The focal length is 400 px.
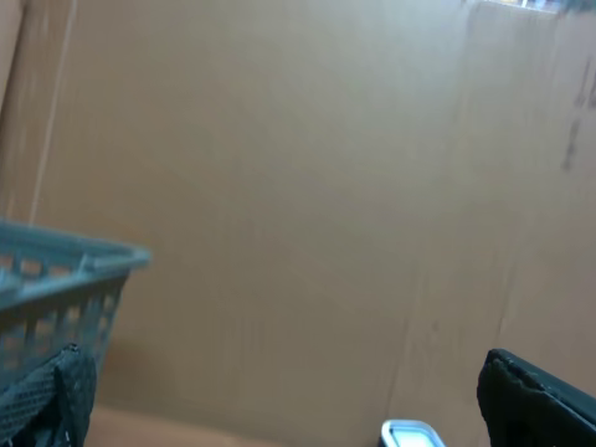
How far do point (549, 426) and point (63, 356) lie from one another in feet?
0.318

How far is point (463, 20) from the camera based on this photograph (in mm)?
651

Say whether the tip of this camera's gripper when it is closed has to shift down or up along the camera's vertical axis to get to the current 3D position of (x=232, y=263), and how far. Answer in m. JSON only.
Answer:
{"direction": "down", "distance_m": 0.032}

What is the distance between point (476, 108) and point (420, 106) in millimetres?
87

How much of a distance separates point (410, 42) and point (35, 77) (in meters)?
0.634

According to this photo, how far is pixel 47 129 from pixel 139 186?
0.192 metres

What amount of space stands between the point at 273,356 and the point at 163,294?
207mm

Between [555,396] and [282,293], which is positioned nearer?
[555,396]

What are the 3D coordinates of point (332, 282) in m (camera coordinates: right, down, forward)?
(0.054, 0.094, 0.648)

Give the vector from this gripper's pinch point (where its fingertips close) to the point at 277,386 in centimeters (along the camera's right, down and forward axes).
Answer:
(-2.9, 22.9, 55.1)

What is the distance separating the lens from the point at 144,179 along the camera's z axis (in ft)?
2.172

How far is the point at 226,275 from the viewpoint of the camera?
0.653 meters

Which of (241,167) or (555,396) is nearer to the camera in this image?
(555,396)

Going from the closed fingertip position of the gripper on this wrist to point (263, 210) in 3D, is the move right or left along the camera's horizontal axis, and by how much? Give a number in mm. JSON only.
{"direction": "left", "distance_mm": 51}

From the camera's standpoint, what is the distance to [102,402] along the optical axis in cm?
65.3

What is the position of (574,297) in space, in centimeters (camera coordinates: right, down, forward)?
(42.8, 11.5, 63.7)

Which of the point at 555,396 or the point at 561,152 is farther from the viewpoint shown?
the point at 561,152

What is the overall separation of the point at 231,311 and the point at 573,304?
535 millimetres

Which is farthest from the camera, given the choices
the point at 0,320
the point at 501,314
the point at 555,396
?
the point at 501,314

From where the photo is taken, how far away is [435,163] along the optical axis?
0.647 meters

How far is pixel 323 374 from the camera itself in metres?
0.644

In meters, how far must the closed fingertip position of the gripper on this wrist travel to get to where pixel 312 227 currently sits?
0.557

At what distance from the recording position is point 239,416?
0.646 metres

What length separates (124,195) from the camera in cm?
66.3

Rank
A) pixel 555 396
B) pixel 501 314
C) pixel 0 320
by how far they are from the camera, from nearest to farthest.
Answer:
pixel 555 396 < pixel 0 320 < pixel 501 314

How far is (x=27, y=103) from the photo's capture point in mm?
672

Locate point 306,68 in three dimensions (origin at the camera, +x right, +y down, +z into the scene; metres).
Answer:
(0.012, -0.251, 0.657)
